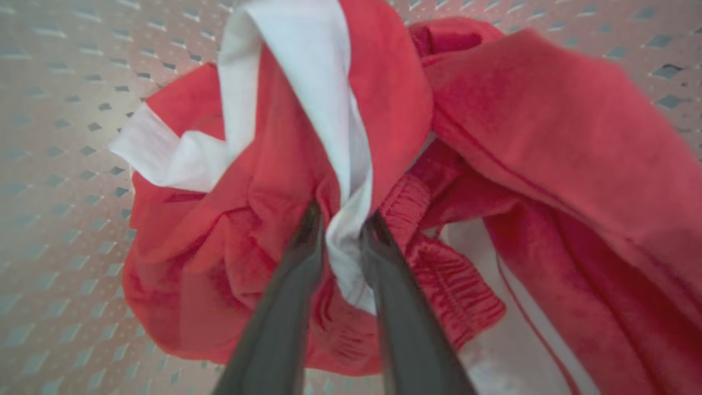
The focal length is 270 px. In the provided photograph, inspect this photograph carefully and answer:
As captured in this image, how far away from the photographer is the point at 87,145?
11.0 centimetres

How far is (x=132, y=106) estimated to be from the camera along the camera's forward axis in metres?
0.118

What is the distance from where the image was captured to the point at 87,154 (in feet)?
0.366

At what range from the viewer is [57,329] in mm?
106

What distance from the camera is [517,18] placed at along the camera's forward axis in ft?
0.398

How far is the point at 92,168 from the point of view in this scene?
0.115 meters

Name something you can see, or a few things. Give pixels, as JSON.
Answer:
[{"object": "clothing", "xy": [548, 136]}]

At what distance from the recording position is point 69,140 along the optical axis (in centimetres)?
10.3
